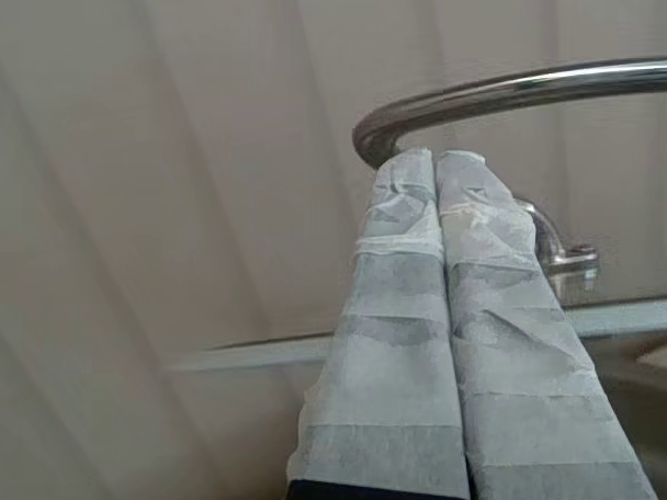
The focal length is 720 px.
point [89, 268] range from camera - 42.2 centimetres
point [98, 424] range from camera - 49.2 centimetres
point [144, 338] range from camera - 46.2 centimetres
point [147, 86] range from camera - 37.0 centimetres
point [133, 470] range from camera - 52.4 centimetres
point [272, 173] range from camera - 42.1 centimetres
